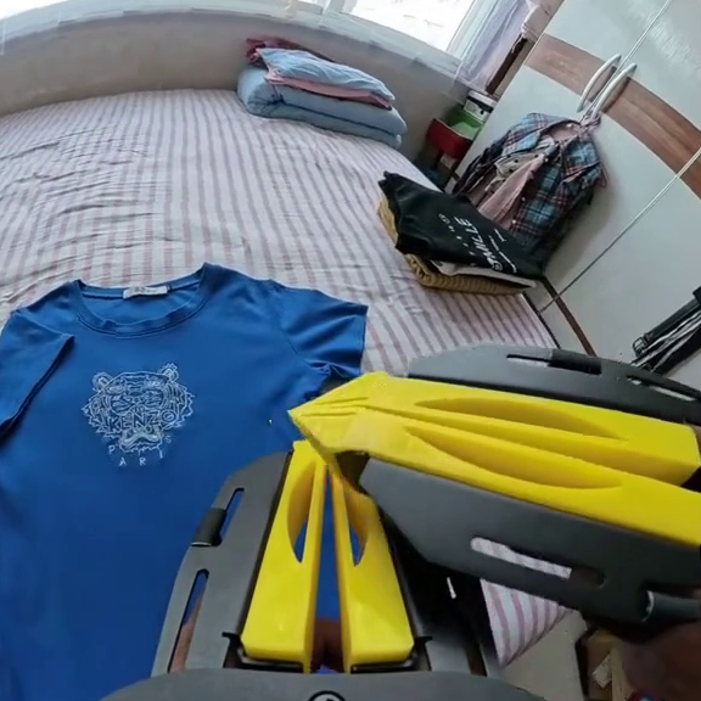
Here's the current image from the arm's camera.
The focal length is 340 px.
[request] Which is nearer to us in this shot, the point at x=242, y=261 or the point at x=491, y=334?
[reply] Out of the point at x=242, y=261 and the point at x=491, y=334, closest to the camera is the point at x=242, y=261.
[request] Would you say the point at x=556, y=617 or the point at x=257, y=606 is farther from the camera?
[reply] Looking at the point at x=556, y=617 and the point at x=257, y=606, the one further back is the point at x=556, y=617.
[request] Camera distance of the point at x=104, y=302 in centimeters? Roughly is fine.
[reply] Along the camera's viewing axis, the point at x=104, y=302 is 59 centimetres out.
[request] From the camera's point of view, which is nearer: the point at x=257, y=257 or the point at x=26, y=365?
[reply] Checking the point at x=257, y=257 against the point at x=26, y=365, the one with less depth is the point at x=26, y=365.
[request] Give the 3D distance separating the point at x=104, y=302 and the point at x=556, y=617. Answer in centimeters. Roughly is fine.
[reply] The distance of the point at x=104, y=302 from the point at x=556, y=617 is about 118 centimetres.
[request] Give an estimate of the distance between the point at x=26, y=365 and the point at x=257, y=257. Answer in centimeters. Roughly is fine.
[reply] The real-world distance between the point at x=26, y=365 and the point at x=257, y=257 is approximately 56 centimetres.
